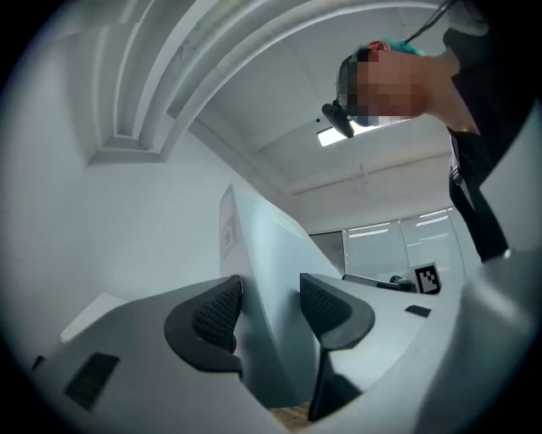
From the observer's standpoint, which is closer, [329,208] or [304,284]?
[304,284]

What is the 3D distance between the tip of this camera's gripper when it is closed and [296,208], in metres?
2.793

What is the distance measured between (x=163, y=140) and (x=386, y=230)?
312.5 centimetres

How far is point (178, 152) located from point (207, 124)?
0.707m

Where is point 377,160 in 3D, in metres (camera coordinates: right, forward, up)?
(1.907, 1.808, 0.973)

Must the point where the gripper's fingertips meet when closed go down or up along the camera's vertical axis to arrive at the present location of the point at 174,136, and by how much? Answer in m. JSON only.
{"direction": "up", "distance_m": 0.586}

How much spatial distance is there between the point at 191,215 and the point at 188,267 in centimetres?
44.4

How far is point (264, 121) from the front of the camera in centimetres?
155.6

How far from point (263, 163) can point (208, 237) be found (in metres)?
1.634

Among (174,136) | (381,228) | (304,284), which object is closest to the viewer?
(304,284)

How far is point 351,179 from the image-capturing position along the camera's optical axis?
2327mm

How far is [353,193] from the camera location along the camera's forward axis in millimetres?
2223

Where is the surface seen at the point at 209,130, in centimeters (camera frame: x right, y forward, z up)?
(-77.8, 136.0, 107.5)

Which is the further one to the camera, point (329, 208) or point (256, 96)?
point (329, 208)

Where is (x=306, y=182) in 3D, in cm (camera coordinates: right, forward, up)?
(74.2, 261.0, 67.9)

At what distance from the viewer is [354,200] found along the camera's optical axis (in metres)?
2.176

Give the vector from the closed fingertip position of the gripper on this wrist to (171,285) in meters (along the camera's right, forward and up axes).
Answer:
(-0.785, 0.667, -0.499)

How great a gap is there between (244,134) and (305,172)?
51.97 inches

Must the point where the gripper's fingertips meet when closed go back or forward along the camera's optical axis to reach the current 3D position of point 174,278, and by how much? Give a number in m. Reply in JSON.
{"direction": "forward", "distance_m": 0.702}

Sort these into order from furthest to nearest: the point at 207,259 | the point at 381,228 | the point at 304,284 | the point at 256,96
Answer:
the point at 381,228 > the point at 256,96 > the point at 207,259 > the point at 304,284

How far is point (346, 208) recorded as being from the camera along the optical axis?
2221 millimetres

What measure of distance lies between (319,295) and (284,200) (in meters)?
2.706

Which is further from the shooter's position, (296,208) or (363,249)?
(296,208)

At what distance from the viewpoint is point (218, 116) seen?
1.451 metres

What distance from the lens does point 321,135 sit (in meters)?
1.265

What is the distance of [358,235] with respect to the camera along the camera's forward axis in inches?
78.14

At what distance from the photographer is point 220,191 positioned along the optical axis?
4.218 ft
